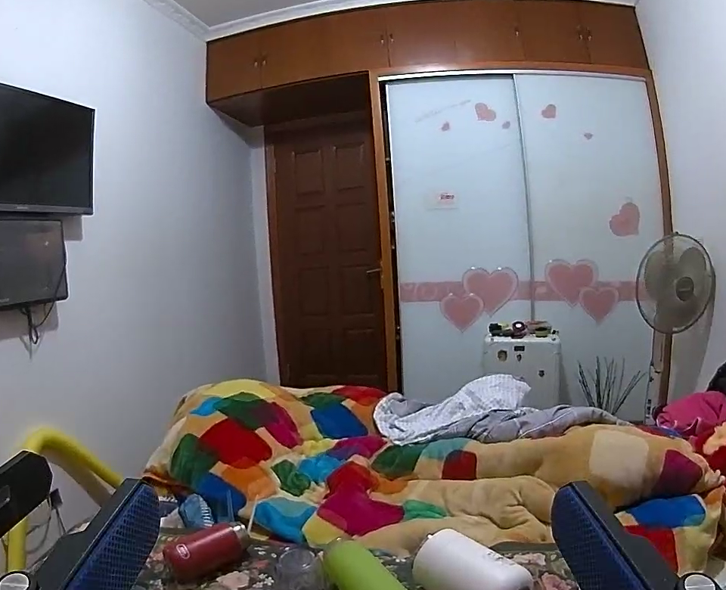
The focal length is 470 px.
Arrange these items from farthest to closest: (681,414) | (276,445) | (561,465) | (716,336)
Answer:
(716,336) → (681,414) → (276,445) → (561,465)

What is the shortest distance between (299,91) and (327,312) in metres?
1.463

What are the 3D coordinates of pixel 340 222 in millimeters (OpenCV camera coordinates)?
(-147, -489, 3102)

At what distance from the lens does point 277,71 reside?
246.6 centimetres

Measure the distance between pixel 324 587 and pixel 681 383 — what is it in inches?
88.36

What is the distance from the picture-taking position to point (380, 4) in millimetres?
2304

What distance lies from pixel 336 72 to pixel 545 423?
2154 mm

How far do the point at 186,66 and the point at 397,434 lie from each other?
7.577ft

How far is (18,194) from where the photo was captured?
118.6 centimetres

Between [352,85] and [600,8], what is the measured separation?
153.8 cm

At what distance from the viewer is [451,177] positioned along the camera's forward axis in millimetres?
2355

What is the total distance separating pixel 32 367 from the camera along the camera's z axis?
1.297 m

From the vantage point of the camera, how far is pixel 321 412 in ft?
4.295

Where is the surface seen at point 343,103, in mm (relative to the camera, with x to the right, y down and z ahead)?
(-116, -1239, 2838)

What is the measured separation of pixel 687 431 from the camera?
111.8 cm

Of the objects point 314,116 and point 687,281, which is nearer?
point 687,281

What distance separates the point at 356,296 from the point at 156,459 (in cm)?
213.1

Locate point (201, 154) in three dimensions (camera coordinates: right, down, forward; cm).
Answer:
(-92.2, -83.4, 252.4)

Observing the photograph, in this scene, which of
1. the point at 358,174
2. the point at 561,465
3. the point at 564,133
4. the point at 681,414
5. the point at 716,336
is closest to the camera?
the point at 561,465

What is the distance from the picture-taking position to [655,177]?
2.086 m

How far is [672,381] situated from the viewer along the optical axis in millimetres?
2066

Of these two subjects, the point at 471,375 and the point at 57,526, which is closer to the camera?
the point at 57,526

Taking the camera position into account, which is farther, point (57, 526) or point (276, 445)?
point (57, 526)
